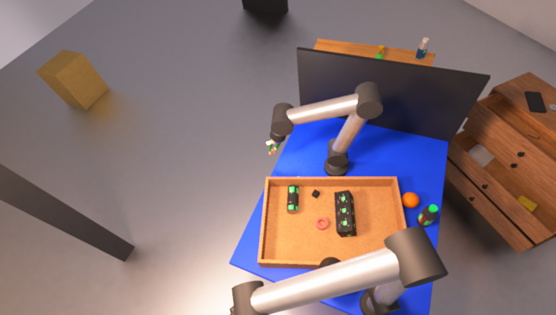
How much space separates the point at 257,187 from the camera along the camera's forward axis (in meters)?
2.269

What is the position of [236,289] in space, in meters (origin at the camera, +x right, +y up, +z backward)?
(-0.099, -0.314, -0.688)

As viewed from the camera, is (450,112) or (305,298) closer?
(305,298)

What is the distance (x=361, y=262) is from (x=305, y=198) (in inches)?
31.79

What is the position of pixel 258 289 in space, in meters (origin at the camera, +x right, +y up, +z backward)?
(-0.047, -0.311, -0.682)

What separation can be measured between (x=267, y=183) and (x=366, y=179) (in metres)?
0.458

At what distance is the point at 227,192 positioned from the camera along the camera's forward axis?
227.3 centimetres

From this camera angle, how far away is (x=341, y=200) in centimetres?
126.8

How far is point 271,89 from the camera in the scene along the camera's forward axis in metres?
2.898

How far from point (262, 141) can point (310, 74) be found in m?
1.137

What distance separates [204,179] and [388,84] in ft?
5.255

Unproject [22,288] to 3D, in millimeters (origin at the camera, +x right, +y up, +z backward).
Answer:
(-1786, -915, -2015)

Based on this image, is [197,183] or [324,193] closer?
[324,193]

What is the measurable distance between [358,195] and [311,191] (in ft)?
0.715

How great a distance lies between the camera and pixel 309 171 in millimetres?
1462

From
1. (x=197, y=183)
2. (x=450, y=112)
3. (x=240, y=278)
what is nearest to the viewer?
(x=450, y=112)

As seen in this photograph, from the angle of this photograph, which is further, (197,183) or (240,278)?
(197,183)

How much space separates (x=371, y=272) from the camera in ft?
1.803

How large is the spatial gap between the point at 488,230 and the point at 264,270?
5.209 feet

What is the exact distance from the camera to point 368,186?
137.3 cm

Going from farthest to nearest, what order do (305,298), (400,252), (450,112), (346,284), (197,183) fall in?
(197,183), (450,112), (305,298), (346,284), (400,252)

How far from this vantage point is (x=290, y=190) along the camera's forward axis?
135.0cm

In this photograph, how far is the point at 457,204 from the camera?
2.013 metres
